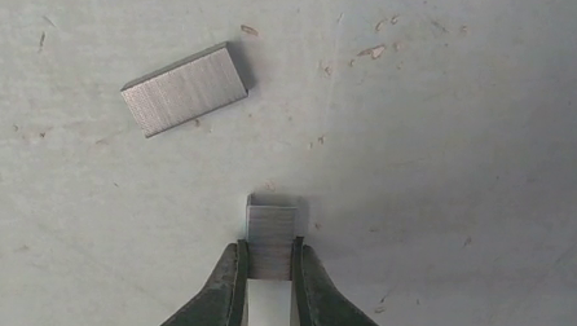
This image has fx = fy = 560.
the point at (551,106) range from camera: 13.9 centimetres
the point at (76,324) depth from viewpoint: 15.8 centimetres
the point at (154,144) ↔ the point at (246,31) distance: 3.6 centimetres
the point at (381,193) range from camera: 14.6 centimetres
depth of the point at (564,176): 14.7 centimetres
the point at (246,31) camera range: 12.8 centimetres
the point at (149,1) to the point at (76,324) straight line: 9.4 centimetres
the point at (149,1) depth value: 12.4 centimetres
